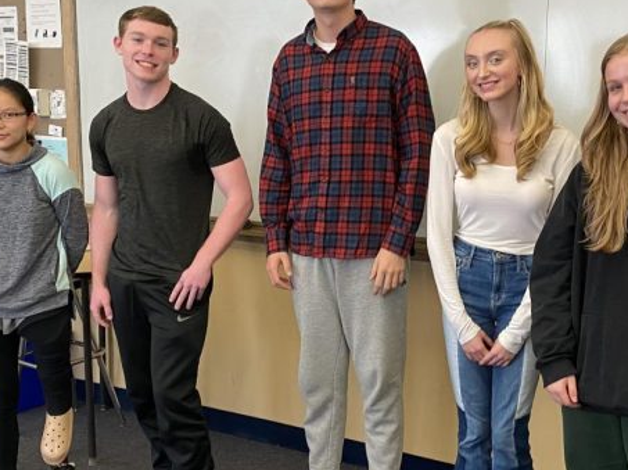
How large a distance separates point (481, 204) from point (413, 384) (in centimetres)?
104

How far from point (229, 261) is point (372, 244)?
1.07 metres

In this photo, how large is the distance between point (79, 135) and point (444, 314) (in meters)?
2.01

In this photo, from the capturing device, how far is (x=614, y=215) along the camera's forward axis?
67.2 inches

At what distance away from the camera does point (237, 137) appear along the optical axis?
3219 mm

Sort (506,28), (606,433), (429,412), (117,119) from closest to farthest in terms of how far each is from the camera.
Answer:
(606,433) → (506,28) → (117,119) → (429,412)

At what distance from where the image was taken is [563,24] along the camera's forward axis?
2.54 m

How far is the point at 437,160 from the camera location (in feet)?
7.28

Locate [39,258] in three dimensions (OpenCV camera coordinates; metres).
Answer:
(-0.78, 0.07, 2.62)

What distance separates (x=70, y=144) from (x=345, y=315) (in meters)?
1.71

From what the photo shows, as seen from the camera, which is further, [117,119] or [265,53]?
[265,53]

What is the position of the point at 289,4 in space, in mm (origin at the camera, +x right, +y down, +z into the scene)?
(-82, -771, 3044)

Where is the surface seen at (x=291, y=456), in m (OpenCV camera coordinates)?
(-0.08, 0.80, 3.26)

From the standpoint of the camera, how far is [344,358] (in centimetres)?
256

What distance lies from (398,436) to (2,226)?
4.18 ft

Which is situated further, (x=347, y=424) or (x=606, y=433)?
(x=347, y=424)

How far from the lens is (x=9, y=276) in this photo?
2592 millimetres

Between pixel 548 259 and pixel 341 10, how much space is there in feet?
3.06

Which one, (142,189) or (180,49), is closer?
(142,189)

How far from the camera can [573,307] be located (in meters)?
1.81

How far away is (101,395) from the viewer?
3.80m

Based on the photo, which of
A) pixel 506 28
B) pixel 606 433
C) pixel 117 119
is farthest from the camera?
pixel 117 119

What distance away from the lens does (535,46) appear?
8.53ft
